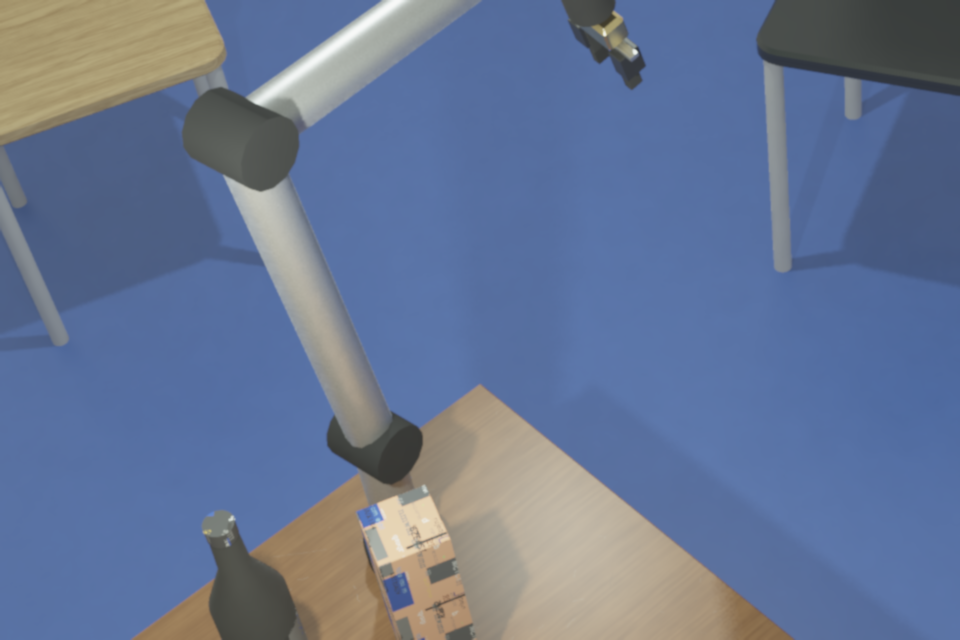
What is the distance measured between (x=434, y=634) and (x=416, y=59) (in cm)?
190.6

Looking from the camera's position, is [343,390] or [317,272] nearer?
[317,272]

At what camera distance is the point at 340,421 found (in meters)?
1.843

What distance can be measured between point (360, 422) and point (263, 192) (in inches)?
12.95

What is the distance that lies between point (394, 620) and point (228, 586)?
173 mm

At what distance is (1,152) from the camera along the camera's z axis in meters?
3.367

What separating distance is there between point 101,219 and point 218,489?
696 mm

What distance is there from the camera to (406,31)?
5.365 ft

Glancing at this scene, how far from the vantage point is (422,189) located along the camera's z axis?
333.1 cm

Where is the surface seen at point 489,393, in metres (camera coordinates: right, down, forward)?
(0.011, 0.083, 2.171)

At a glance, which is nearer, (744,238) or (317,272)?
(317,272)

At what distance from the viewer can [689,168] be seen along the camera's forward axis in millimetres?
3268

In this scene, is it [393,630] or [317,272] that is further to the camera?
[393,630]

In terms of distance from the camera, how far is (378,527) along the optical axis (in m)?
1.778

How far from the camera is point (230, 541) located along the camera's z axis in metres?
1.710

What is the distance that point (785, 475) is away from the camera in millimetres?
2793

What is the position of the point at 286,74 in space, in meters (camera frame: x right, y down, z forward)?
(-0.160, -0.203, 1.582)

